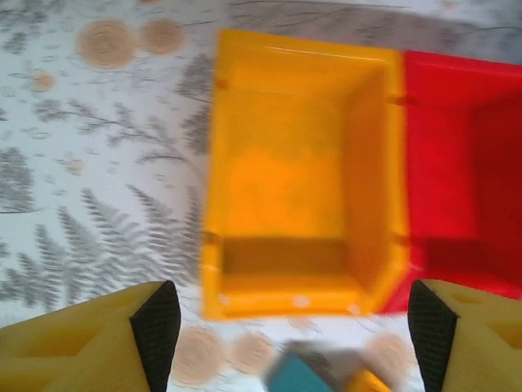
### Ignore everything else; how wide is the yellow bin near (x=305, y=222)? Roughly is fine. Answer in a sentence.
It's about 12 cm across.

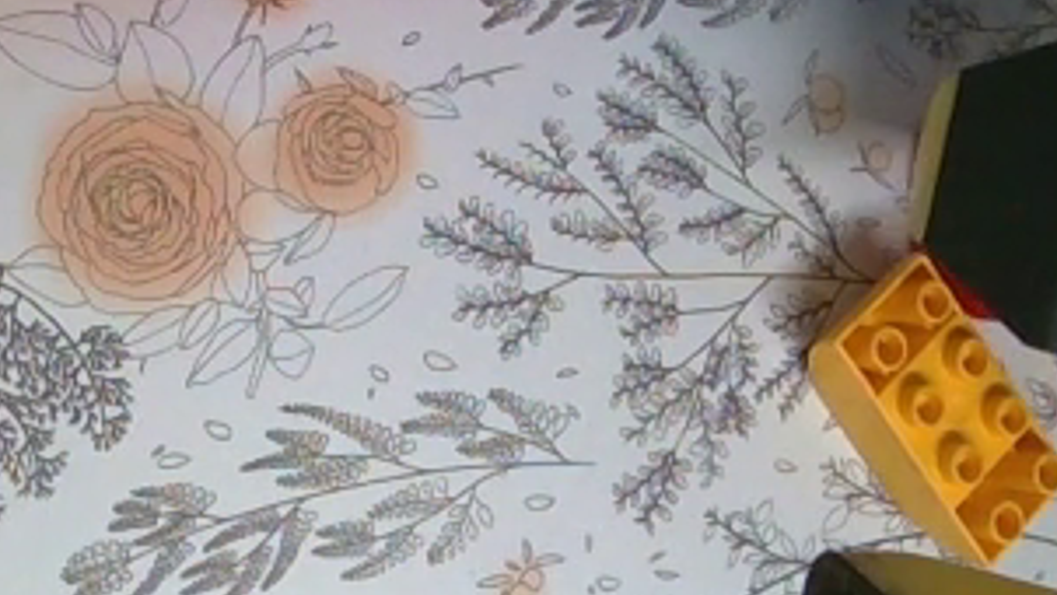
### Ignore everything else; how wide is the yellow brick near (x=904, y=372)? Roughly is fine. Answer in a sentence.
It's about 4 cm across.

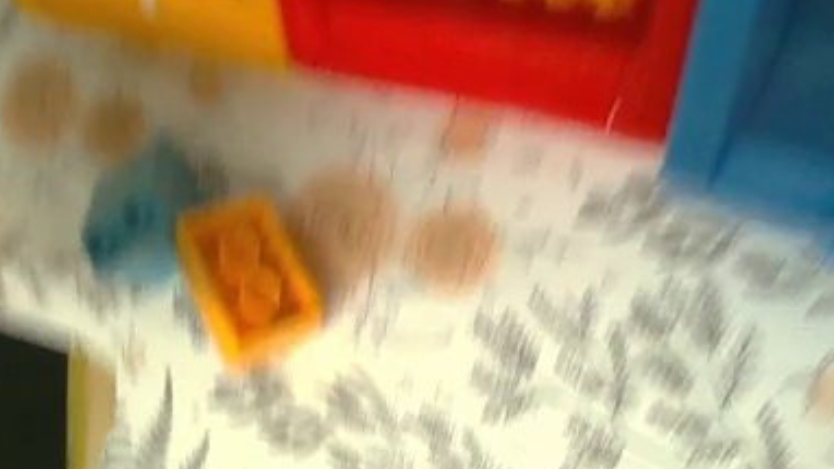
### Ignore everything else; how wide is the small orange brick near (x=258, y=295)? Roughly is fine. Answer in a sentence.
It's about 4 cm across.

